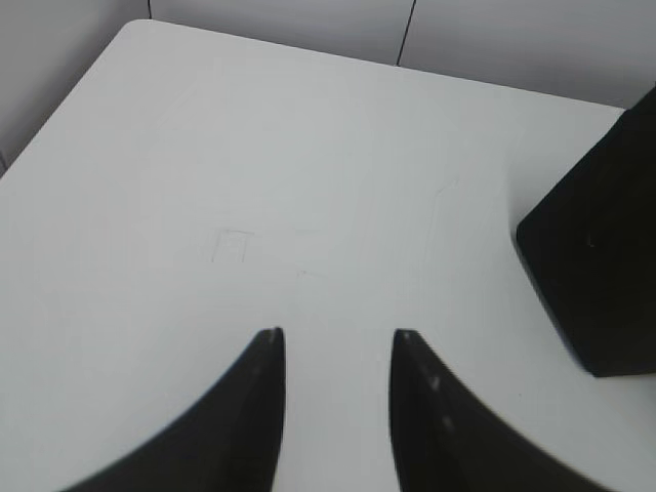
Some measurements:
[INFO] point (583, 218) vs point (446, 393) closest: Point (446, 393).
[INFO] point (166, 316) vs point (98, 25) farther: Point (98, 25).
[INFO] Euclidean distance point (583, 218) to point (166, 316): 34.3 cm.
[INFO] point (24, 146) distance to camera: 54.2 cm.
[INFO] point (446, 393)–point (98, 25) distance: 69.2 cm.
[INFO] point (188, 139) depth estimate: 54.9 cm.
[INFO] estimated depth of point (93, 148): 52.0 cm.
